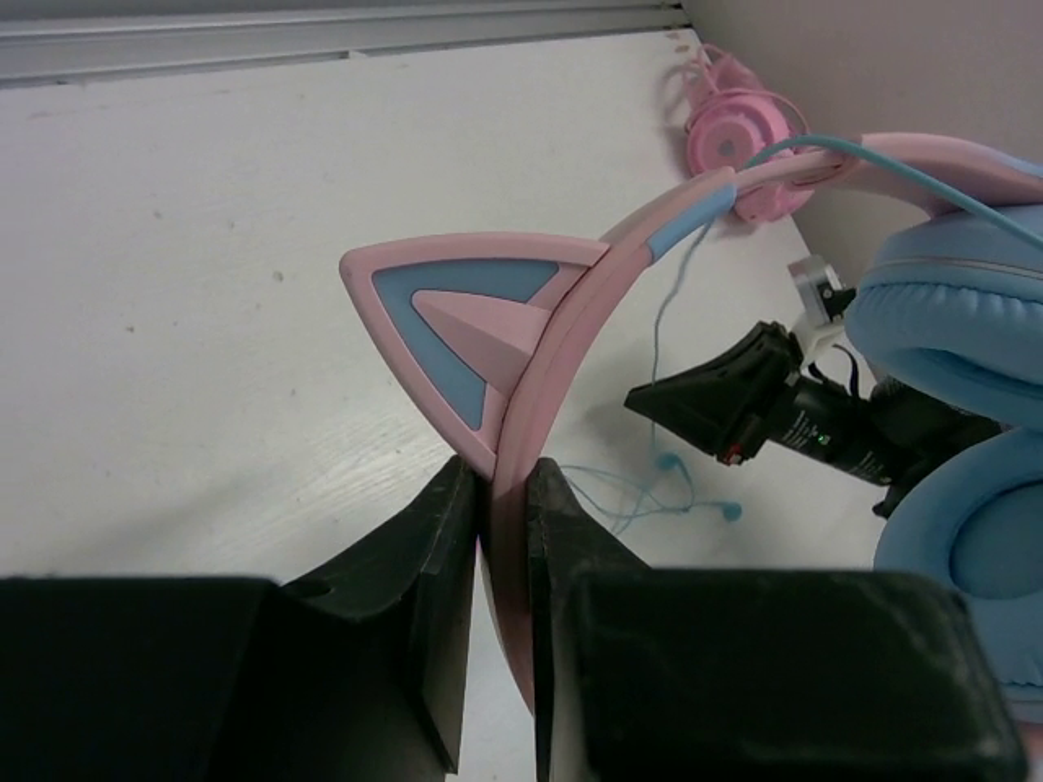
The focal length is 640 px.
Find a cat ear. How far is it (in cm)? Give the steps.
Pixel: (465, 318)
Opposite edges: (343, 256), (532, 353)
Size in pixels = √((532 - 343)² + (353 - 256)²) = 212 px
Actual size ≈ 4.3 cm
Distance from the camera = focal length · actual size / size in pixels = 640 · 4.3 / 212 = 13.0 cm
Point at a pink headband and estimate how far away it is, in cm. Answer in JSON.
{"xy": [563, 326], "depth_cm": 13.2}
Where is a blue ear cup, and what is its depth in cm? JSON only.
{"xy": [962, 342], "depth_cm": 15.6}
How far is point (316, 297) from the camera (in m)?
0.45
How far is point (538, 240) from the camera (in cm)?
13.4
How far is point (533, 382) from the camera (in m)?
0.13
